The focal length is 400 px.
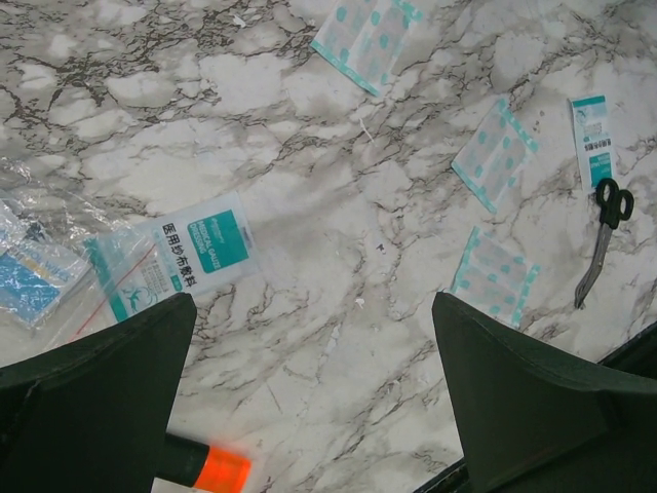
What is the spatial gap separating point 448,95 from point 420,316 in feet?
0.640

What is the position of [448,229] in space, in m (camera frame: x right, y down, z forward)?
(0.102, -0.019, 0.354)

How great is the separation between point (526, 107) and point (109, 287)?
1.283 feet

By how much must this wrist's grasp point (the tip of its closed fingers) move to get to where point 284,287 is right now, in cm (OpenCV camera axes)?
(-2.8, 0.7, 14.8)

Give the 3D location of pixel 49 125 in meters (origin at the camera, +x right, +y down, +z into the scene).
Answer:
(-0.170, -0.075, 0.239)

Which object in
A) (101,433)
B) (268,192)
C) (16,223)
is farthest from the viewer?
(268,192)

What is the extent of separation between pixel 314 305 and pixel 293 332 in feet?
0.084

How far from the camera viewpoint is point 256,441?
0.291 metres

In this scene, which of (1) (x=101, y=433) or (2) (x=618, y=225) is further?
(2) (x=618, y=225)

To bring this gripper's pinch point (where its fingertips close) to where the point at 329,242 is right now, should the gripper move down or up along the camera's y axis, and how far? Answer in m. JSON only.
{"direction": "up", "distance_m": 0.025}

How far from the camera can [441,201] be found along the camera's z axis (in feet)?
1.150

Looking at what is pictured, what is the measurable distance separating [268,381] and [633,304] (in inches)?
16.87

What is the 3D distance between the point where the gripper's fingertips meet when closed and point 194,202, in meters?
0.159

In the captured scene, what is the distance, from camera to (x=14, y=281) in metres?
0.225

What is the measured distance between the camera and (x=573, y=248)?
417 millimetres

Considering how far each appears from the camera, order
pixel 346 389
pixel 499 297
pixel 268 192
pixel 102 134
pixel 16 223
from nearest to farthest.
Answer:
1. pixel 16 223
2. pixel 102 134
3. pixel 268 192
4. pixel 346 389
5. pixel 499 297

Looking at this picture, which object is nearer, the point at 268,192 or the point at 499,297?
the point at 268,192

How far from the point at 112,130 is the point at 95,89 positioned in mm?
26

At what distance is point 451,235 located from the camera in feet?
1.165

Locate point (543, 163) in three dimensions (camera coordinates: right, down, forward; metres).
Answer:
(0.211, -0.087, 0.398)

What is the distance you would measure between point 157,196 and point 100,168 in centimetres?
3.7

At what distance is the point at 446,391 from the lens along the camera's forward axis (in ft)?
1.171

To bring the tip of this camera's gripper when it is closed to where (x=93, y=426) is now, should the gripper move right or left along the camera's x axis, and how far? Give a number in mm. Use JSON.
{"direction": "left", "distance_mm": 45}

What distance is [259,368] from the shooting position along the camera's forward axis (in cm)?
29.1

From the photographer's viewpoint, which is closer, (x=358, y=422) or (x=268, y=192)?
(x=268, y=192)

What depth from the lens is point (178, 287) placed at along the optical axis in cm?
26.7

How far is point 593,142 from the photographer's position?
423 millimetres
